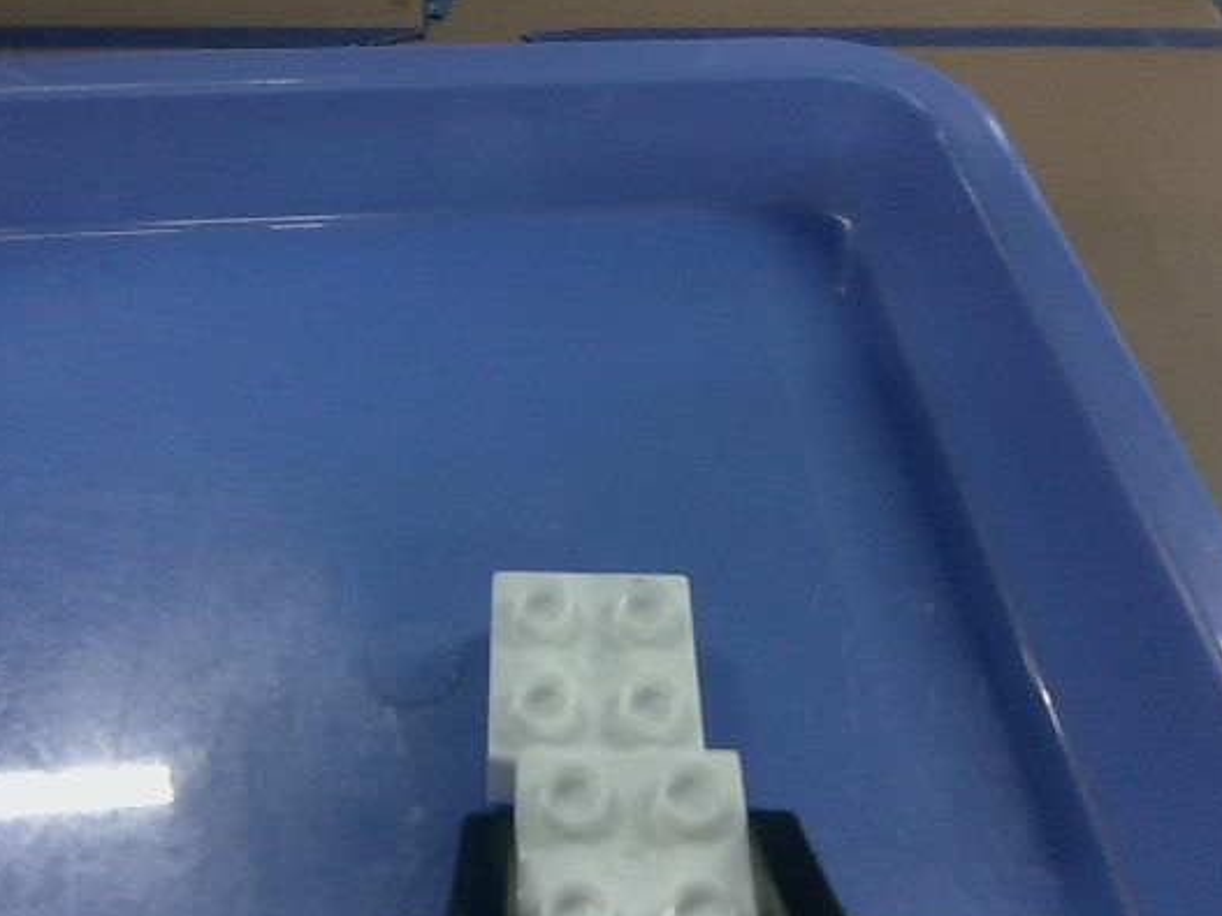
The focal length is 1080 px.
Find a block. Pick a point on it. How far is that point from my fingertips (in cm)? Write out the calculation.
Where the fingertips would meet: at (629, 882), depth ≈ 16.0 cm
Block: at (594, 671), depth ≈ 16.4 cm
Forward = object depth - fingertip depth = 16.4 - 16.0 = 0.4 cm
Right of the fingertips ≈ -0.5 cm
Down from the fingertips ≈ -3.1 cm
Total distance = sqrt(forward^2 + right^2 + down^2) = sqrt(0.4^2 + (-0.5)^2 + (-3.1)^2) = 3.2 cm
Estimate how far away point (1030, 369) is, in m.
0.199
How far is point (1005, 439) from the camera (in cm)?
20.2
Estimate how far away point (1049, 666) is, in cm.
18.6
